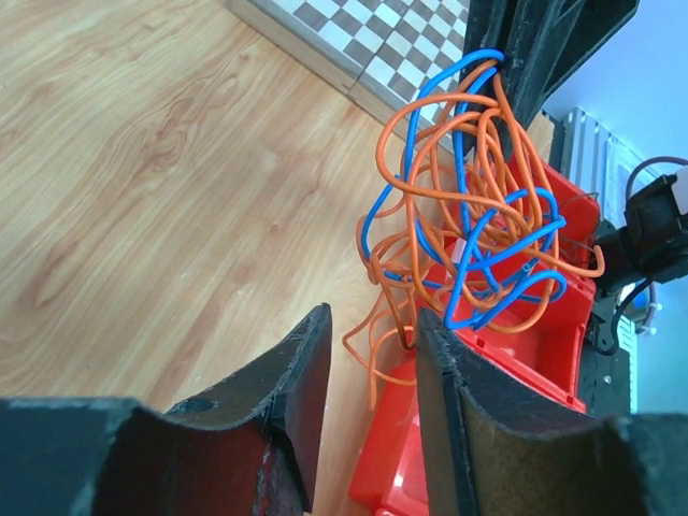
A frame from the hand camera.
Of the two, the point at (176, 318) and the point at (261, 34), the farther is the point at (261, 34).
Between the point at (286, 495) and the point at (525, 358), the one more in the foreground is the point at (286, 495).
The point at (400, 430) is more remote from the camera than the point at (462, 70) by 16.1 cm.
